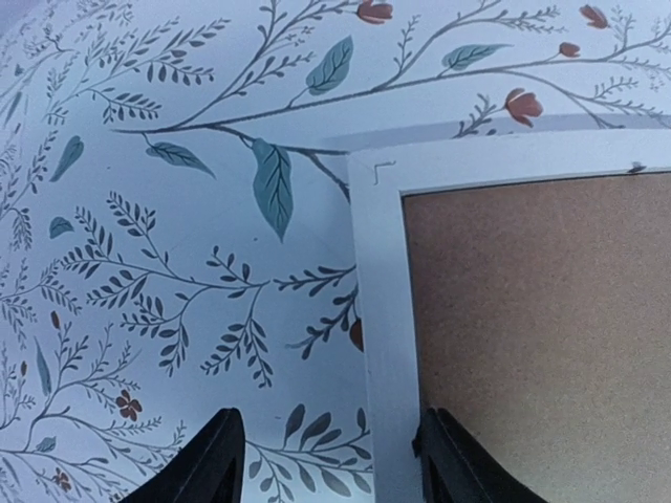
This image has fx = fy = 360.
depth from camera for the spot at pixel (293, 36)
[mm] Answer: Approximately 136 mm.
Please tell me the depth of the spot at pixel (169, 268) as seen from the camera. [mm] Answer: Approximately 132 mm.
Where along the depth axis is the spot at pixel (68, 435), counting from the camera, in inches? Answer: 5.3 in from the camera.
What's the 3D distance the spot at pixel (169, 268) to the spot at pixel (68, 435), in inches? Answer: Straight line: 4.6 in.
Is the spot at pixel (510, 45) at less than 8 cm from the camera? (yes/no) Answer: No
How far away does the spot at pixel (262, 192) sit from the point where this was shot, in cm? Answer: 12.8 cm from the camera.
